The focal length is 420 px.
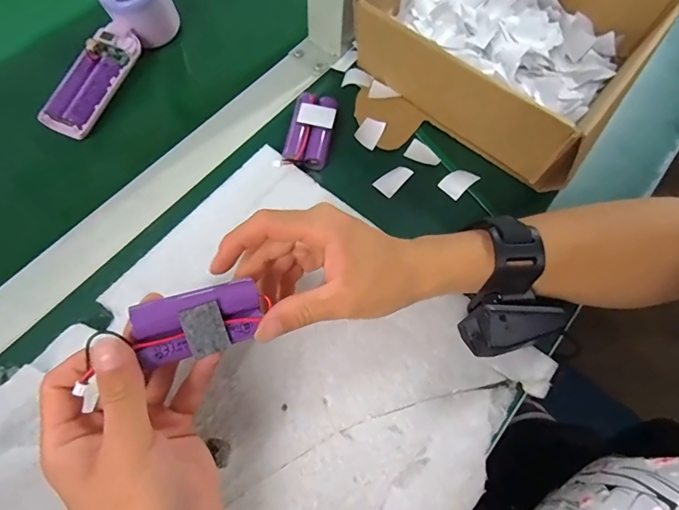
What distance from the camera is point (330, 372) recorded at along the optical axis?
0.292 m

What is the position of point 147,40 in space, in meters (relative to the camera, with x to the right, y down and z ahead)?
(-0.181, -0.203, 0.396)

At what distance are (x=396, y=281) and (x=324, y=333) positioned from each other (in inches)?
2.90

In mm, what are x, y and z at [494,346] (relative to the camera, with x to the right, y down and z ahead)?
(98, 58, 265)

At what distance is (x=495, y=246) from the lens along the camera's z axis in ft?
0.893

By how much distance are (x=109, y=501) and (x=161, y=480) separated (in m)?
0.022

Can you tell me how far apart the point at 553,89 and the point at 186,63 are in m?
0.371

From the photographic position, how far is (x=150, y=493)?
192 millimetres

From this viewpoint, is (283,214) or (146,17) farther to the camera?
(146,17)

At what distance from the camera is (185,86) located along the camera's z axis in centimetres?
46.6

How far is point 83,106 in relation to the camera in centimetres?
34.9

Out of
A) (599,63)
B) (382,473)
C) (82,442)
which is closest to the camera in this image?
(82,442)

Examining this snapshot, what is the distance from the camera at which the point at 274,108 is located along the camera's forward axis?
383mm

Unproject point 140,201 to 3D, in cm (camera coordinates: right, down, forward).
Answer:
(-16.6, -4.5, 35.0)

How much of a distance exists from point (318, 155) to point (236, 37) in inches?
9.00

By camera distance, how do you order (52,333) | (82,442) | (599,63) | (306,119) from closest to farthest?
(82,442)
(52,333)
(306,119)
(599,63)

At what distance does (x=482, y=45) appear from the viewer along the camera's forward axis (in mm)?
377

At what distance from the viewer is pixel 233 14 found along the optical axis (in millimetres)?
461

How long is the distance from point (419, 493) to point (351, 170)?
24.6cm

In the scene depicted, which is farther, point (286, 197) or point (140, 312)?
point (286, 197)

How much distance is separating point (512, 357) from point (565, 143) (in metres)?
0.162

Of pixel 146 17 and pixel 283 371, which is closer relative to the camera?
pixel 283 371

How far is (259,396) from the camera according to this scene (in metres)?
0.285
